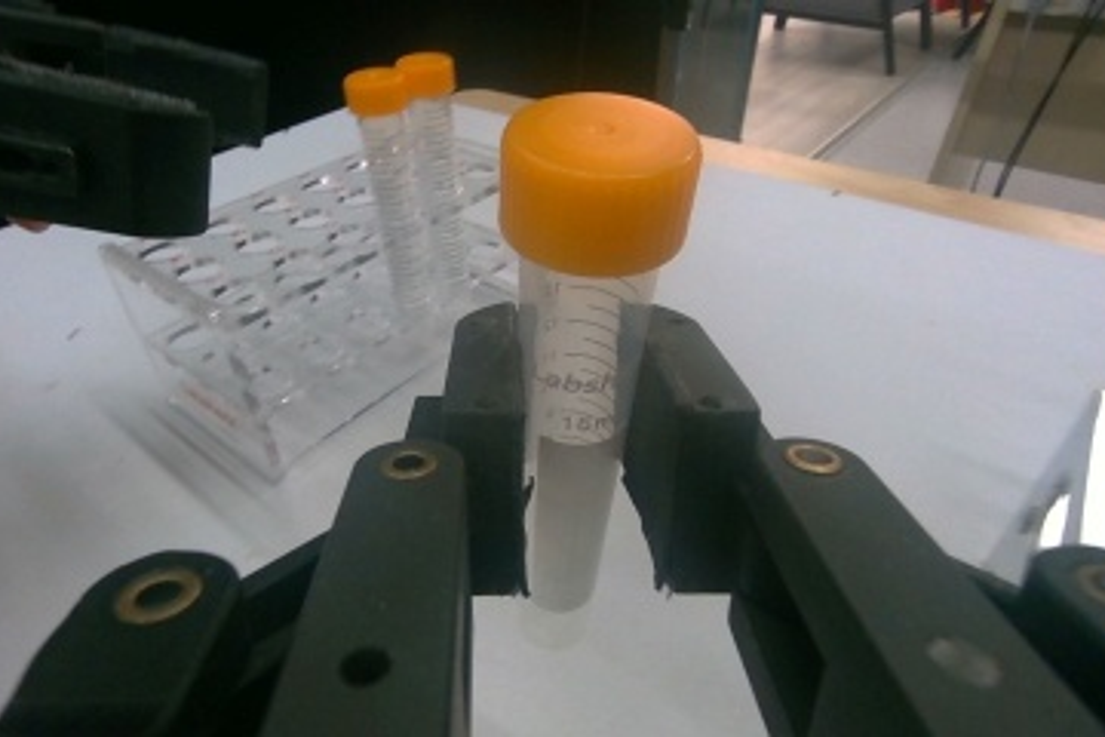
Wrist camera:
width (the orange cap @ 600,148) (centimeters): 1.8
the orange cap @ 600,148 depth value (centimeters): 5.9
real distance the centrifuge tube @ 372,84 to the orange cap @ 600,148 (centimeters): 18.9
